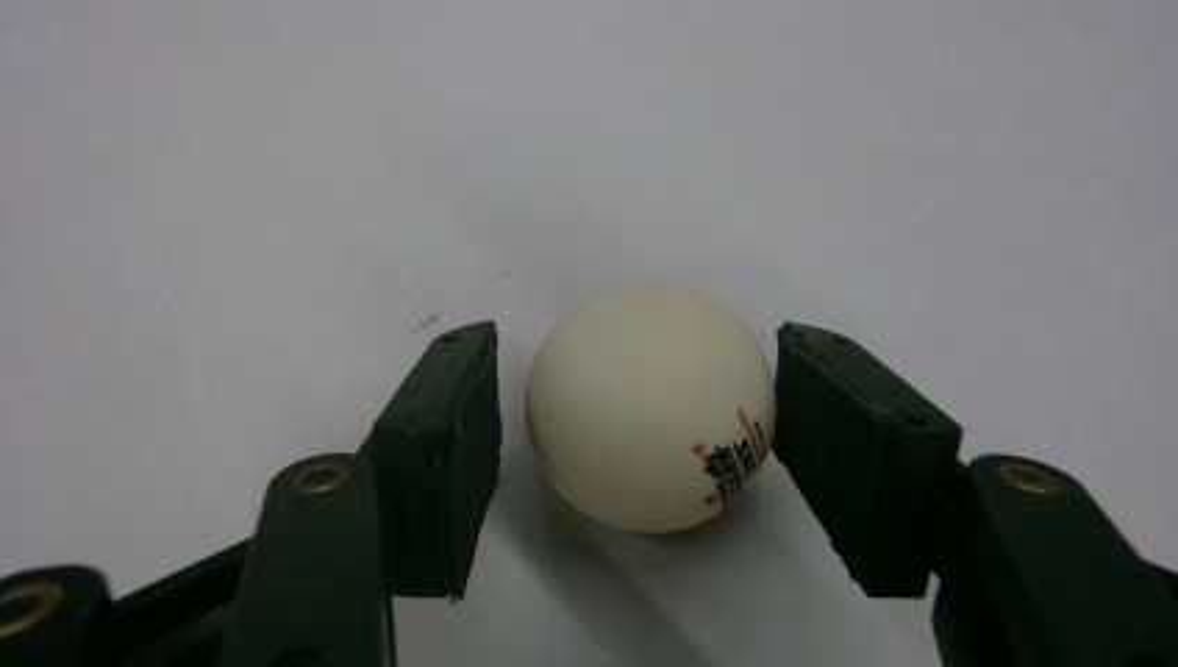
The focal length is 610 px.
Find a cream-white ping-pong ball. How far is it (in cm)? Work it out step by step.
Pixel: (645, 404)
Edges: (526, 409), (773, 409)
Apparent size = 773 - 526 = 247 px
Actual size ≈ 3.3 cm
Depth = focal length · actual size / apparent size = 610 · 3.3 / 247 = 8.1 cm
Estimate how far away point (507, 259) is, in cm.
12.8
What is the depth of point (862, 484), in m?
0.07
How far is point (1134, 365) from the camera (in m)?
0.13
